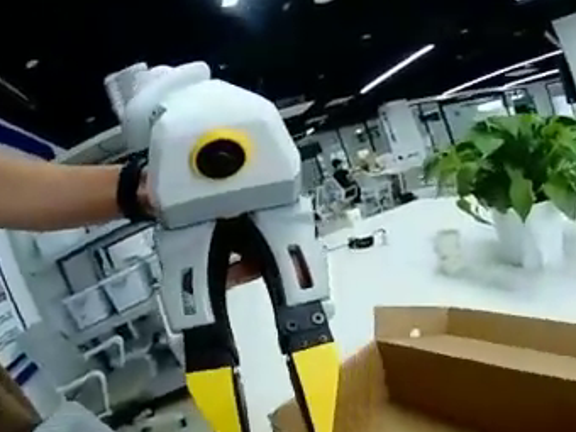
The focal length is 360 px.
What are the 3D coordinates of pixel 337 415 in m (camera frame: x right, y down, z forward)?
(0.054, 0.209, 0.333)

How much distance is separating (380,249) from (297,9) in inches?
113.17

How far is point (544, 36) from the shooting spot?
4.09m

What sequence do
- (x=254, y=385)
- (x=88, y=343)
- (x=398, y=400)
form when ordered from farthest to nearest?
(x=88, y=343), (x=254, y=385), (x=398, y=400)

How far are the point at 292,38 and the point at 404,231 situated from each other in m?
3.13

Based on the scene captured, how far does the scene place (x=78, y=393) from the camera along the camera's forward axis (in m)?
1.42

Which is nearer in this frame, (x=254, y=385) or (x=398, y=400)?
(x=398, y=400)

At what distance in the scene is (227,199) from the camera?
0.18 m

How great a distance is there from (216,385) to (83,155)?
2.42 m

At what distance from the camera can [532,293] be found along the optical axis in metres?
0.48

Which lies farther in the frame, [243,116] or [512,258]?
[512,258]

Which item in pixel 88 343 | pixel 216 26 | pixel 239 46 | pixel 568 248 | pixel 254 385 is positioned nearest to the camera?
pixel 254 385

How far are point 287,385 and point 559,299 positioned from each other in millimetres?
460

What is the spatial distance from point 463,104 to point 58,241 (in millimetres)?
6025

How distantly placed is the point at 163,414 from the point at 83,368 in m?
0.61

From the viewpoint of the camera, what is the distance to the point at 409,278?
0.77 meters

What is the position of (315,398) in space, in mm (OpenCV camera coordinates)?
(12, 76, 135)

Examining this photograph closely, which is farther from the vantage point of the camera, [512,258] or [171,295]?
[512,258]

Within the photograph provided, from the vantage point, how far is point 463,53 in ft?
16.16

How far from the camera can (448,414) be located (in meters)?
0.30

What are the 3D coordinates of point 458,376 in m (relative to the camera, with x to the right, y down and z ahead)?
(0.161, 0.144, 0.282)

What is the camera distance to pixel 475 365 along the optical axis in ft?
0.87

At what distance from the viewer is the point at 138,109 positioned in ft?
0.54
